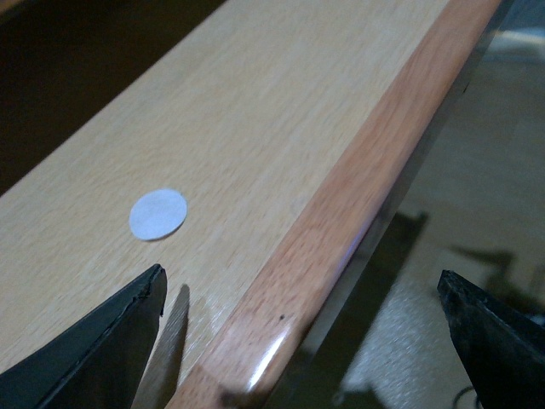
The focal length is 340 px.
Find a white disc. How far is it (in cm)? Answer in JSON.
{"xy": [159, 214], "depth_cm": 14.1}
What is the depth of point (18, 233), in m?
0.148
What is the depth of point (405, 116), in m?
0.132
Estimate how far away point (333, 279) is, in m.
0.103
